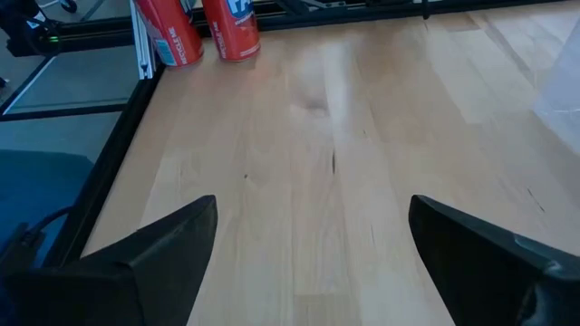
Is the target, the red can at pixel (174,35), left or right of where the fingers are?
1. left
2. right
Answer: 1
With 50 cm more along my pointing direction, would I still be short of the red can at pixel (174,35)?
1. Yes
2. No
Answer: 2
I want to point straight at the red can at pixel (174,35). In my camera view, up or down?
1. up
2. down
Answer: 1
